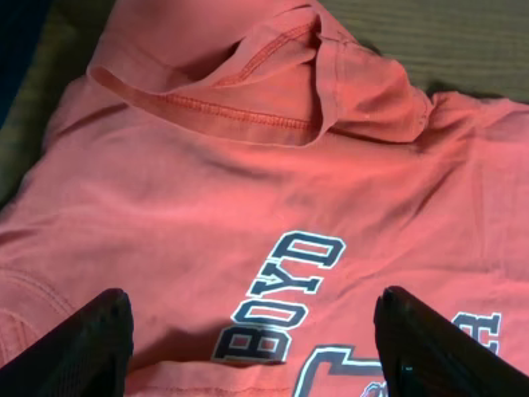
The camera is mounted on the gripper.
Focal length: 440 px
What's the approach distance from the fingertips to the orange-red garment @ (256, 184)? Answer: I'd say 14.7 centimeters.
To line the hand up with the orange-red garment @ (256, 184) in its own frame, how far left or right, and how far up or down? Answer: Move the gripper 0.2 centimeters to the right and 5.2 centimeters down.
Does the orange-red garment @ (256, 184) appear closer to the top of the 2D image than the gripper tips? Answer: Yes.
